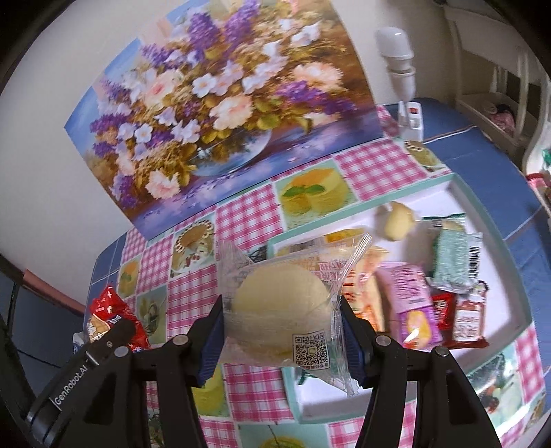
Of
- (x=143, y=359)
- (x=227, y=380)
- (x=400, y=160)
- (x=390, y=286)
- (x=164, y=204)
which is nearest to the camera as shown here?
(x=143, y=359)

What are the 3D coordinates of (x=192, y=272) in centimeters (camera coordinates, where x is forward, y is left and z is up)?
(35.5, 15.6, -5.4)

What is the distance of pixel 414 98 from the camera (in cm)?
36.2

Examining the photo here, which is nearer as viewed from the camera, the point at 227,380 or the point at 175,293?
the point at 227,380

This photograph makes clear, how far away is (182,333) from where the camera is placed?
30.1cm

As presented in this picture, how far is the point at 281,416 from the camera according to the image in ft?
0.616

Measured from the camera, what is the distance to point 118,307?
0.450 ft

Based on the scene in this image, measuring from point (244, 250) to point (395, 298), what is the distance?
0.231 metres

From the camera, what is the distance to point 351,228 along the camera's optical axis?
0.274m

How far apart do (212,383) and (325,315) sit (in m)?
0.246

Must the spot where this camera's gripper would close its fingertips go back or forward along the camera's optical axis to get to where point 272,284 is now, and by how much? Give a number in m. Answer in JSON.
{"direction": "back", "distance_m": 0.021}

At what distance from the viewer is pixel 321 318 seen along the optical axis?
3.81 inches

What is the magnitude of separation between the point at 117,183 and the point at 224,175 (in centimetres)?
26.3

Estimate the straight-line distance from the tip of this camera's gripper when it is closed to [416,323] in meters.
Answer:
0.132

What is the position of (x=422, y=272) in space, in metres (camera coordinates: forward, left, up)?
(0.179, -0.146, -0.030)

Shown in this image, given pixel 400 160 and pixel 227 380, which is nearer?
pixel 227 380

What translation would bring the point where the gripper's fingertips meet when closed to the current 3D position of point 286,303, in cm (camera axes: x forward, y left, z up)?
(-2.7, -0.3, 0.7)

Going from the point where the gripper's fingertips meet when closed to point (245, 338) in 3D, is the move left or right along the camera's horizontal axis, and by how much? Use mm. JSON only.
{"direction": "left", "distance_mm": 18}

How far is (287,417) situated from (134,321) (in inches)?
7.74

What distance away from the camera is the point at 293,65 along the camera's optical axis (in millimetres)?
252

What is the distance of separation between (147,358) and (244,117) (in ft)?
1.177

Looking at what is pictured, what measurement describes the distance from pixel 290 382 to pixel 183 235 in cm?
35.5

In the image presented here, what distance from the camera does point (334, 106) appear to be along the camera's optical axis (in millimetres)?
301

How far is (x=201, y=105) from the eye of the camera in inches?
11.38

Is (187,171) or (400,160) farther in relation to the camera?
(187,171)

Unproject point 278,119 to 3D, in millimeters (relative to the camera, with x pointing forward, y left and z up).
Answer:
(317, 2, 210)

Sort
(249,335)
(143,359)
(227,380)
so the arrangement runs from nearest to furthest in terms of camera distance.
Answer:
(143,359) → (249,335) → (227,380)
